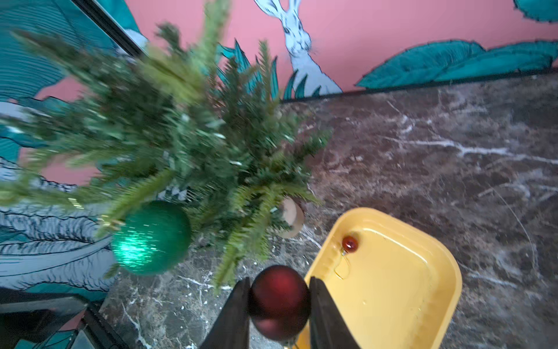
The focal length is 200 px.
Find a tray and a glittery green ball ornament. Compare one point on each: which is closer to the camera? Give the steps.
Tray: pixel (396, 293), depth ~ 30.7 cm
Glittery green ball ornament: pixel (150, 244), depth ~ 14.0 cm
Comparison: 14.0 < 30.7
Closer to the camera: glittery green ball ornament
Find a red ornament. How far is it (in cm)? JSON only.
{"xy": [280, 292], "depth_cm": 8.2}
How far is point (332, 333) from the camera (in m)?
0.06
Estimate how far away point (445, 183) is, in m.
0.34
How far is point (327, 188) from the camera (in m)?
0.43
